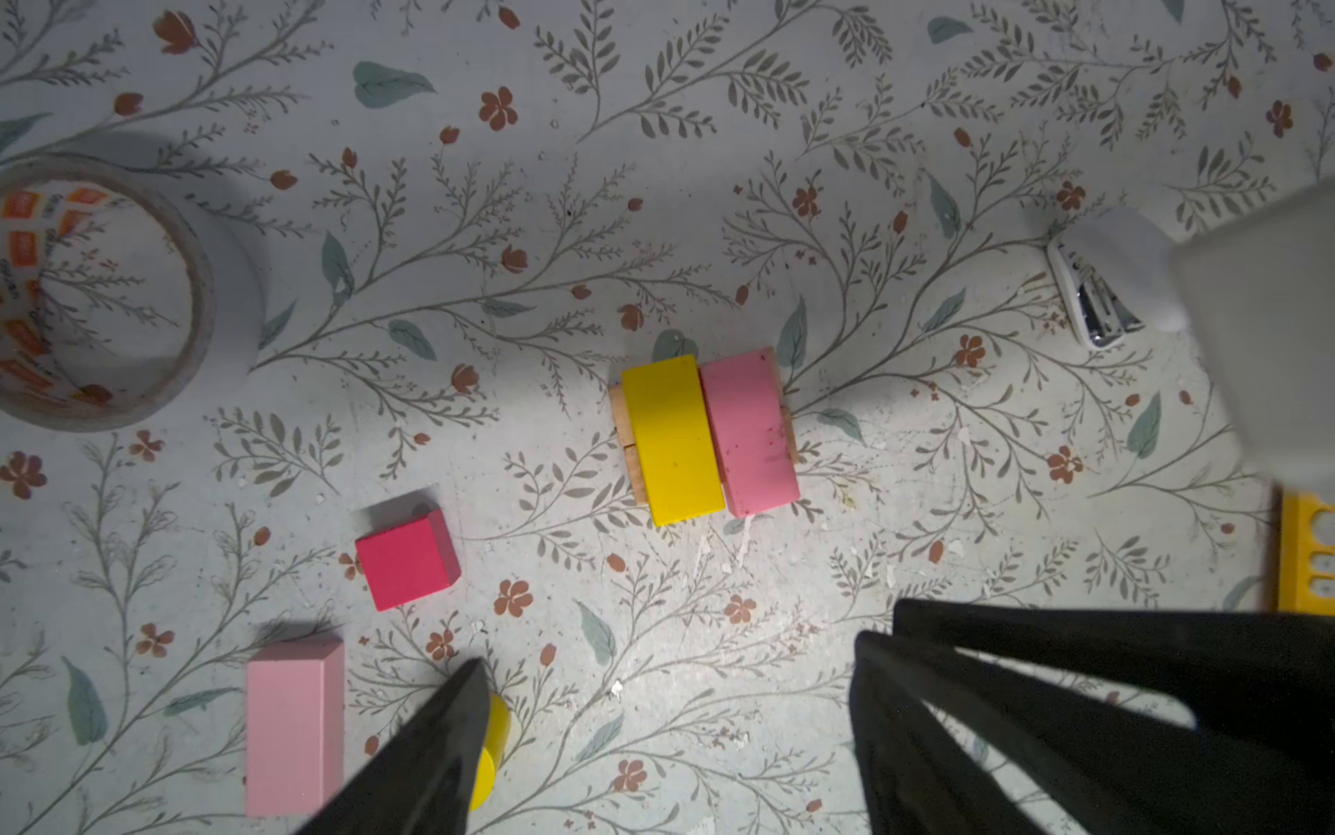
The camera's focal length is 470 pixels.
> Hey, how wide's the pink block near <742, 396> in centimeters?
About 3.0 centimetres.
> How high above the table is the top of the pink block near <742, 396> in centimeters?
About 2.9 centimetres.
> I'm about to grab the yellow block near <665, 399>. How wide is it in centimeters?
About 2.9 centimetres.
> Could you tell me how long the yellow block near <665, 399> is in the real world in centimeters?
About 6.0 centimetres.
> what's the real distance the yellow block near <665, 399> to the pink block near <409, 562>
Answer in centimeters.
About 12.1 centimetres.
